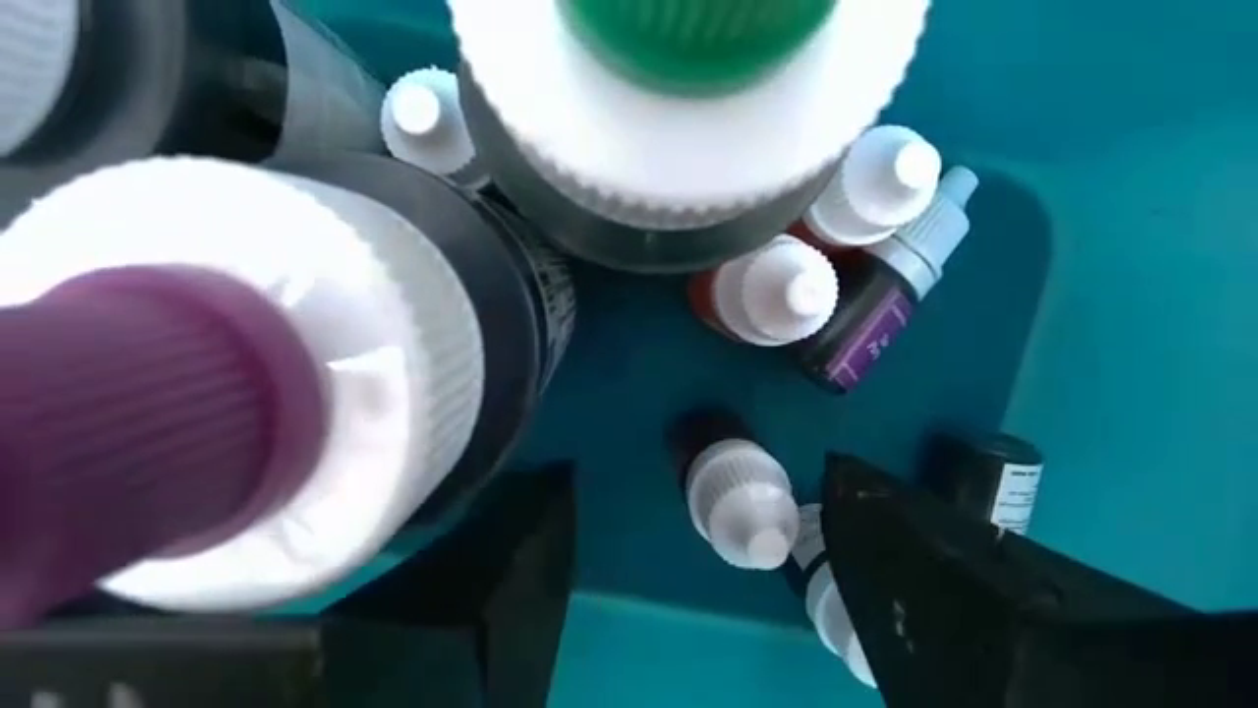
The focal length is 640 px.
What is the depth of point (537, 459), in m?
0.127
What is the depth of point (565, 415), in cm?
12.5
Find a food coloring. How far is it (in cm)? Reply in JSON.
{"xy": [757, 295], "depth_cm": 8.8}
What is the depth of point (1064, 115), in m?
0.117
